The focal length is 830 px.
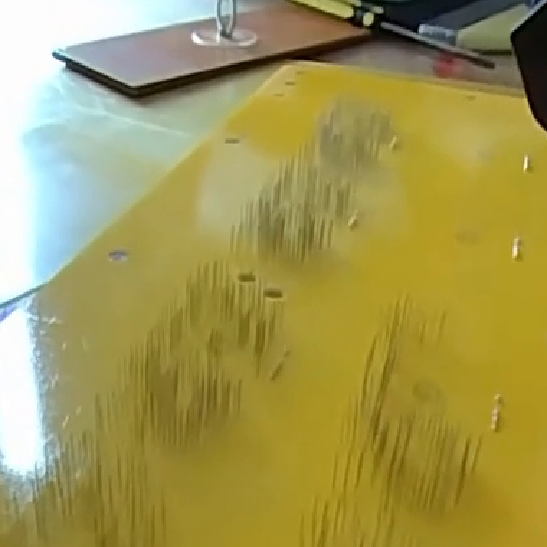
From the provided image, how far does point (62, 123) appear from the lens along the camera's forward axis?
41.5cm

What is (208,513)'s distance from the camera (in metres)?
0.145

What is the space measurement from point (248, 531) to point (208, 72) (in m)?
0.367

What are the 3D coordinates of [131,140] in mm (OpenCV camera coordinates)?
(-68, -63, 400)

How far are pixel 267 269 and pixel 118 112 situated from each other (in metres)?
0.232

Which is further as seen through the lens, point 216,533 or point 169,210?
point 169,210

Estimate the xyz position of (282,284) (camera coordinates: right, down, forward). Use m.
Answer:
(0.002, 0.003, 0.220)

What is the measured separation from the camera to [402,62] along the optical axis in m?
0.537

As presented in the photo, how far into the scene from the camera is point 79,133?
39.9cm

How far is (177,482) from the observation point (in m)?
0.149

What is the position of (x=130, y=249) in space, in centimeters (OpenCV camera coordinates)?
(-4.0, -0.7, 23.0)

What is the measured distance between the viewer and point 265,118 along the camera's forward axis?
340 millimetres

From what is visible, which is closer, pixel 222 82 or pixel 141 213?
pixel 141 213

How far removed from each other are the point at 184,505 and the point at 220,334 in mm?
56

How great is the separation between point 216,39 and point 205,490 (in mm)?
408

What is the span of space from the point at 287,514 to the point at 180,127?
0.298 m

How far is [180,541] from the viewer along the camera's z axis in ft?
0.456

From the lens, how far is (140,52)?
482 millimetres

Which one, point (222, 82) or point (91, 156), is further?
point (222, 82)

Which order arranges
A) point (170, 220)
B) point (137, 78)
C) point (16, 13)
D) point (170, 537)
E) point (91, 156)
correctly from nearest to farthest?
point (170, 537)
point (170, 220)
point (91, 156)
point (137, 78)
point (16, 13)

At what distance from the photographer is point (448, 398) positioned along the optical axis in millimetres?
180

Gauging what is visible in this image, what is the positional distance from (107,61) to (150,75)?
0.103 ft

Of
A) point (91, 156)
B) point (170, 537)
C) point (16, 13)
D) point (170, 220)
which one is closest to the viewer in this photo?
point (170, 537)
